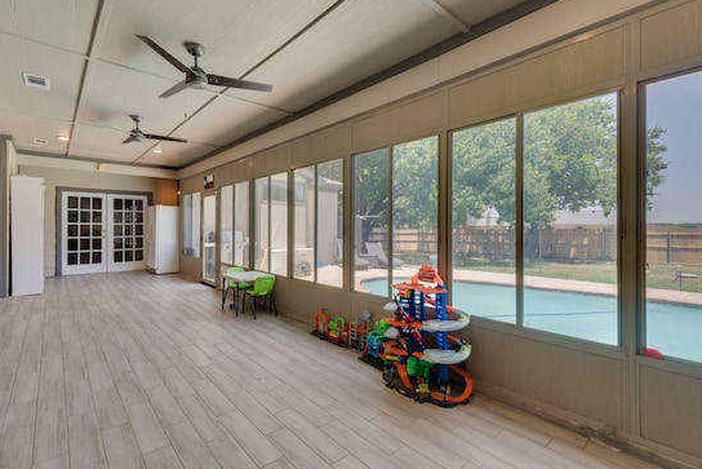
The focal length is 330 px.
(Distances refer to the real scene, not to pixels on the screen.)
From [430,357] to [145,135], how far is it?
5637 mm

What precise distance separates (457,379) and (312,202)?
9.15ft

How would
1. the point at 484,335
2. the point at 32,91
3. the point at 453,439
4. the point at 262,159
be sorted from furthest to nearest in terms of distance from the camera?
the point at 262,159 > the point at 32,91 > the point at 484,335 > the point at 453,439

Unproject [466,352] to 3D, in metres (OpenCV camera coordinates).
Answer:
(0.91, 0.93, 2.73)

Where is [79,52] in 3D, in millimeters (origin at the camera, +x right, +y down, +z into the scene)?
(-2604, -1741, 2915)

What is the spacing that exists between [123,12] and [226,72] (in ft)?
3.77

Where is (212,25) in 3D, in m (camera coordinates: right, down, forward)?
(-1.16, -1.74, 2.61)

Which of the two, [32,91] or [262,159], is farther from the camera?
[262,159]

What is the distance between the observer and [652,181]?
2.19m

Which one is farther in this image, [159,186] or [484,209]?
[159,186]

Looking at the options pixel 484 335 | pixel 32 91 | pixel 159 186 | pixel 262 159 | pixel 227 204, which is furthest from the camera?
pixel 159 186

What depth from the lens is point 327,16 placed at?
2.58 metres

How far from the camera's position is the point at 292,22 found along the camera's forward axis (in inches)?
104

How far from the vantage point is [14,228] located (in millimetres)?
5676

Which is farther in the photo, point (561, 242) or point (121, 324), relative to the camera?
point (121, 324)

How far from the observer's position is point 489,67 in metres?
2.78

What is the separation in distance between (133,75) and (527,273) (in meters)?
4.37

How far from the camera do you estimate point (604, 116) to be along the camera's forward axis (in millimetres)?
2332

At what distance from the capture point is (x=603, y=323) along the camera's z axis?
2.37m

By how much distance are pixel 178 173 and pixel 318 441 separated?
888 cm

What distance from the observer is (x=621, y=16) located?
2186 millimetres

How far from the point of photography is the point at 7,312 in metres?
4.72

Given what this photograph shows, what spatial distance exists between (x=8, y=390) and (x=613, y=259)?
471cm
